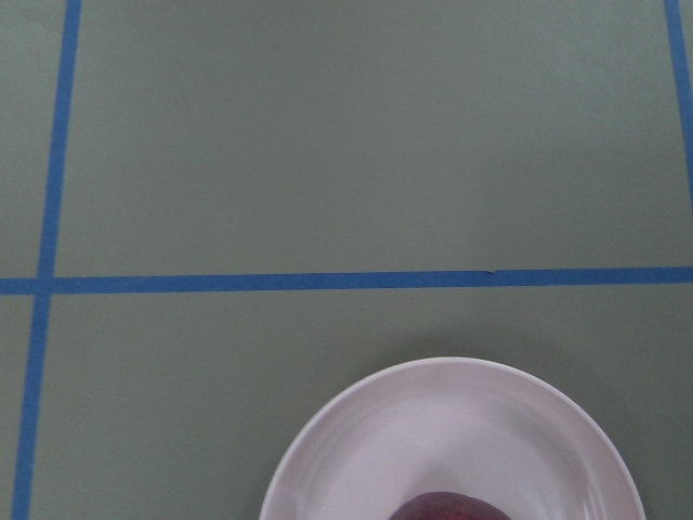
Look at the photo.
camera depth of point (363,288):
0.276 metres
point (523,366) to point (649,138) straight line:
0.151 metres
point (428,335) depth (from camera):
0.271 metres
